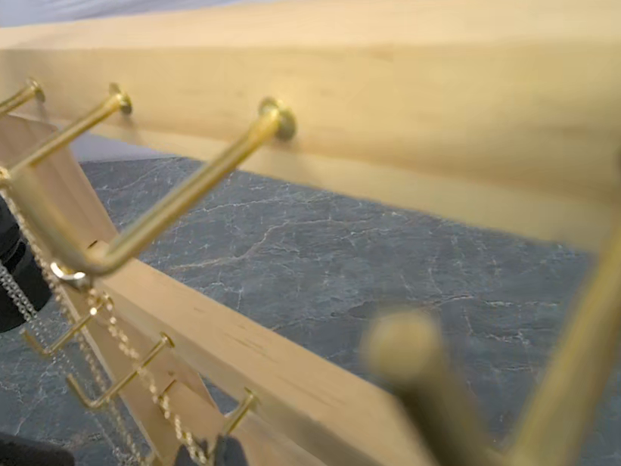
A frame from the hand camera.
closer one (the surface at (490,351), the surface at (321,146))	The surface at (321,146)
less depth (the surface at (246,252) vs the surface at (233,115))	The surface at (233,115)
measured depth of the surface at (291,47)	7 cm
